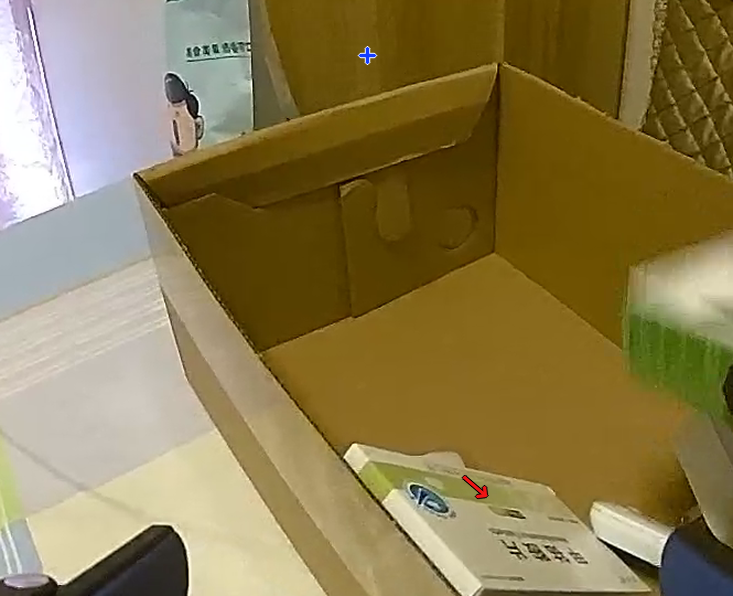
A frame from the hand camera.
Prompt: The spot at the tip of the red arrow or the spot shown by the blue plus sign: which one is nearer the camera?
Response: The spot at the tip of the red arrow

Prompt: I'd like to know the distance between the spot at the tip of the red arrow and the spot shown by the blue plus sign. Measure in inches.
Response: About 20.6 inches

